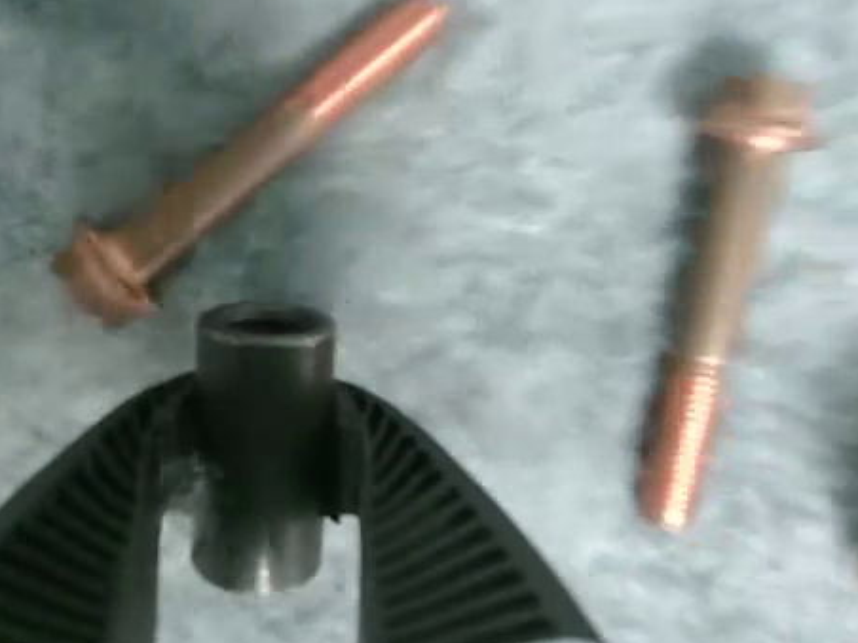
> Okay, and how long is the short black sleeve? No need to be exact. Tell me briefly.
Approximately 0.04m.
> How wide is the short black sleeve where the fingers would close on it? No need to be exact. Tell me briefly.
Around 0.02m, I'd say.
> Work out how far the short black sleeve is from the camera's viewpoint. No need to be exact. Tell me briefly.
Roughly 0.11m from the viewpoint.
